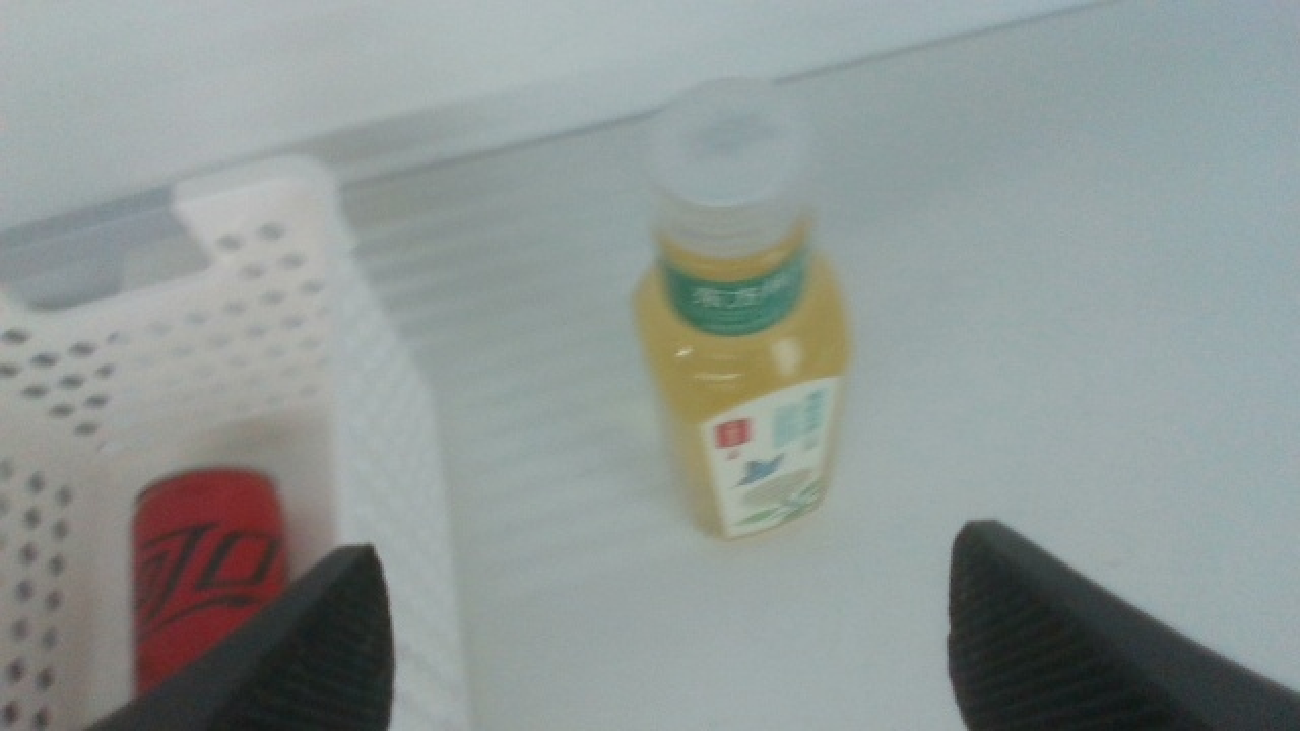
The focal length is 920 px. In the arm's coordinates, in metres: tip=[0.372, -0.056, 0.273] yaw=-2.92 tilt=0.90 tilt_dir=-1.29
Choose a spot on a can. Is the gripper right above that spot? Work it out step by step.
Can: at (206, 591)
Spot straight below the gripper: below the image
Offset right in the image ≈ -0.181 m
Offset up in the image ≈ 0.067 m
Image right, in the arm's axes = (cos(yaw), sin(yaw)) = (cos(-2.92), sin(-2.92)) = (-0.976, -0.220)
Image up, in the arm's axes = (-sin(yaw), cos(yaw)) = (0.220, -0.976)
Move = offset right · image right + offset up · image up = -0.181 · (-0.976, -0.220) + 0.067 · (0.220, -0.976) = (0.191, -0.026) m
New position = tip + move = (0.372, -0.056) + (0.191, -0.026) = (0.563, -0.082) m
Distance to move = √(0.191² + (-0.026)²) = 0.193 m
Lined up (within 0.02 m)? 0.193 ≥ 0.02, so no
